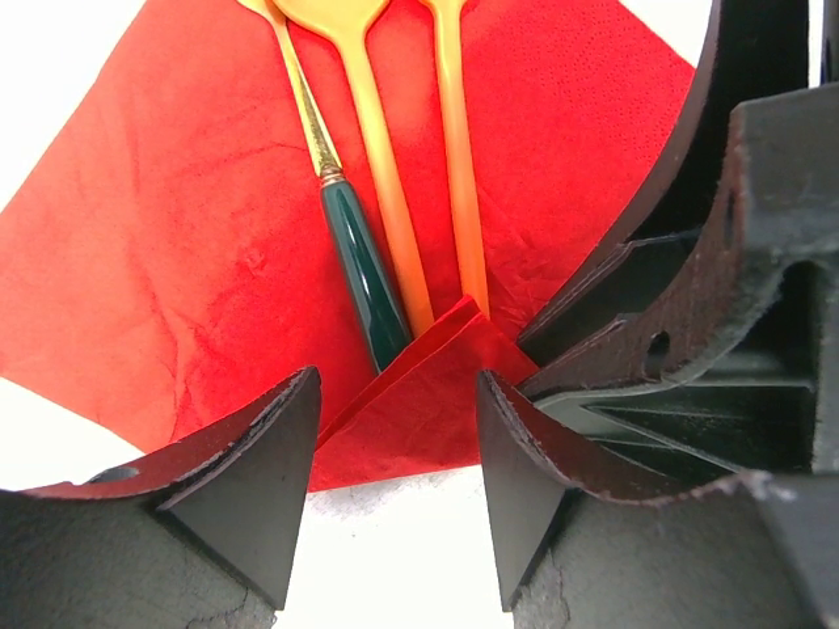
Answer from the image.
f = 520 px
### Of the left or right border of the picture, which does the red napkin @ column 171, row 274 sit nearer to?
left

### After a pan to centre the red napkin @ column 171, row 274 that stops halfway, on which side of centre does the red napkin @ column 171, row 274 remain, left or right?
left

